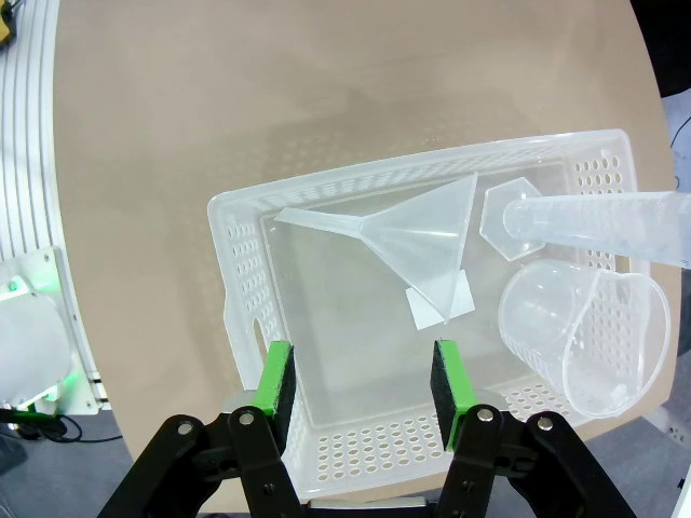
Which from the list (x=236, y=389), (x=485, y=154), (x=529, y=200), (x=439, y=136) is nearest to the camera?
(x=485, y=154)

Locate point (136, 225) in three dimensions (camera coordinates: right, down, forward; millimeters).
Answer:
(-172, -34, 286)

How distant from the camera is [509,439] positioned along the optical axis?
0.093 meters

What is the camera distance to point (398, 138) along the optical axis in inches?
11.17

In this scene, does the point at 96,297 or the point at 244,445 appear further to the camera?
the point at 96,297

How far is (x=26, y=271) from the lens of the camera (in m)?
0.408

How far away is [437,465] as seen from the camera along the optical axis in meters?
0.245

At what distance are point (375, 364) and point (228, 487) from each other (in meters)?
0.192

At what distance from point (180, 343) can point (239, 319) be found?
109 millimetres

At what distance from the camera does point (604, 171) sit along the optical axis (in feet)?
0.797

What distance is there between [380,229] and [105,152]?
24.0 cm

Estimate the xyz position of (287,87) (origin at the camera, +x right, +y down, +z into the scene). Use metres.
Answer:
(-0.045, -0.137, 0.276)

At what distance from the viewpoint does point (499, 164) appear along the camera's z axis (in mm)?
273

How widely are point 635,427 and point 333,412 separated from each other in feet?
5.912

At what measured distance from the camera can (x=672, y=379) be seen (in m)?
0.322

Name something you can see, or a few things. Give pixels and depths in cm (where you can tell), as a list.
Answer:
- clear funnel (421, 237)
- graduated cylinder (605, 227): 16.7 cm
- beaker (561, 324)

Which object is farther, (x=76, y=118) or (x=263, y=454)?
(x=76, y=118)

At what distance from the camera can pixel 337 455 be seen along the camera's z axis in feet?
0.919
